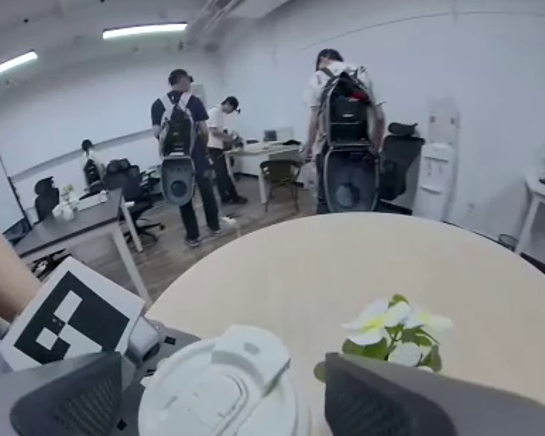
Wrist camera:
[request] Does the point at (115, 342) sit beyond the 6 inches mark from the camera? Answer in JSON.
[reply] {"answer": false}
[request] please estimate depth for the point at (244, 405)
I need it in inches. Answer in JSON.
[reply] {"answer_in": 2.7}
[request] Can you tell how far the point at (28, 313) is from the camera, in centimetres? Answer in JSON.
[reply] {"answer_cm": 5.6}
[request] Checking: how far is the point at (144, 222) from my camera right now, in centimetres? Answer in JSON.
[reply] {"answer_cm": 269.5}
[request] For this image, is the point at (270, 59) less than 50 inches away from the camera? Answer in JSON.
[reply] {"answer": false}
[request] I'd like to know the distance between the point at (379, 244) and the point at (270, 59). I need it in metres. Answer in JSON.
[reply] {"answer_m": 3.700}
